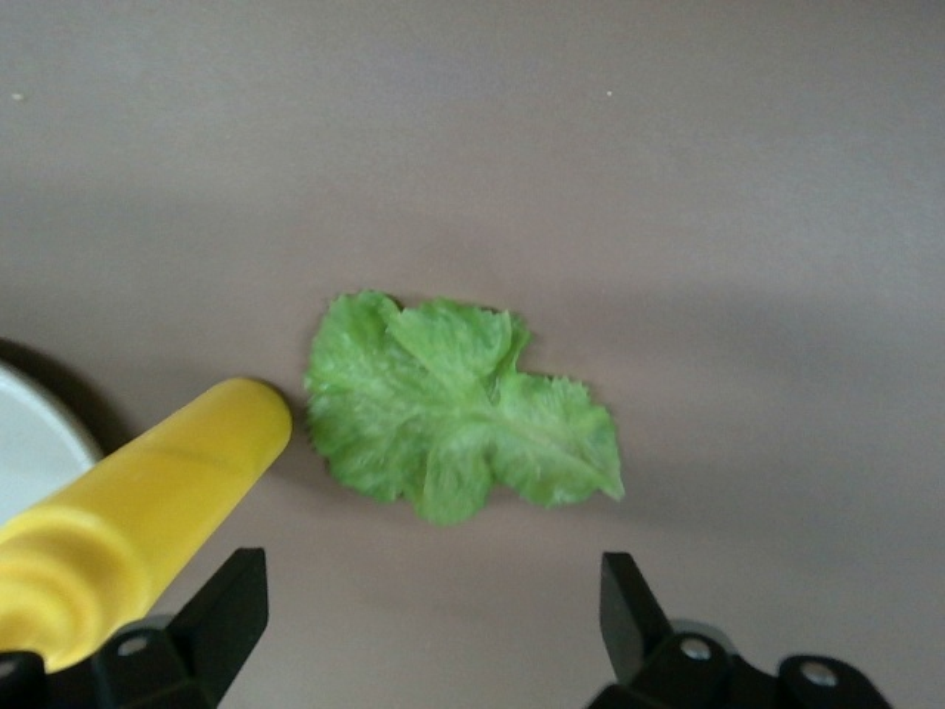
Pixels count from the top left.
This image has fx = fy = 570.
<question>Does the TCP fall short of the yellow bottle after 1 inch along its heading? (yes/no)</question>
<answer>no</answer>
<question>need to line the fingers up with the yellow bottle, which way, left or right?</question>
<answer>left</answer>
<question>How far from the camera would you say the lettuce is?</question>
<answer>approximately 10.9 inches</answer>
